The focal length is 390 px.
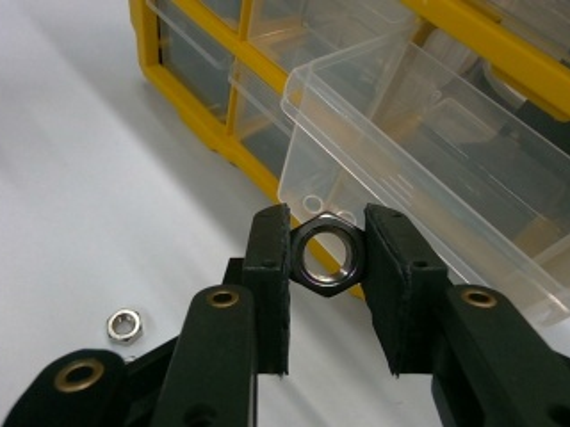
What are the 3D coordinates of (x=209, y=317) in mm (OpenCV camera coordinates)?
(-13, 18, 66)

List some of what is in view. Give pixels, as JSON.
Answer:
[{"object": "hex nut", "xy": [325, 255]}]

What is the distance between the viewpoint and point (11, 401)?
0.228 meters

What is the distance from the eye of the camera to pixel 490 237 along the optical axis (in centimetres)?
11.3

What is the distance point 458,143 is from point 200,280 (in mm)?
202

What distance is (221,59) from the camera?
0.981 ft

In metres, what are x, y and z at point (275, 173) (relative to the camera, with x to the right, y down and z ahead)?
(-0.008, -0.035, 0.336)

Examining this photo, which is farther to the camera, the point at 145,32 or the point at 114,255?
the point at 145,32

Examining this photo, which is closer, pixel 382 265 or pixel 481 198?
pixel 382 265

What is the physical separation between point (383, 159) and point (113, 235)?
0.799 feet

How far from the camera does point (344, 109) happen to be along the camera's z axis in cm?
13.2

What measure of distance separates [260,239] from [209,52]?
0.260 m

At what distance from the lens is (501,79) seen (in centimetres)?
17.0

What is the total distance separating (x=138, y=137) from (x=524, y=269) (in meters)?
0.341

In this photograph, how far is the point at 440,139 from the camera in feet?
0.682

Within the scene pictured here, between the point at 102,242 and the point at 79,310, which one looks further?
the point at 102,242

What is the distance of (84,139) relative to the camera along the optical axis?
1.154ft

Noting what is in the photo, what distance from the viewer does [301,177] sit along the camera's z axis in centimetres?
18.1
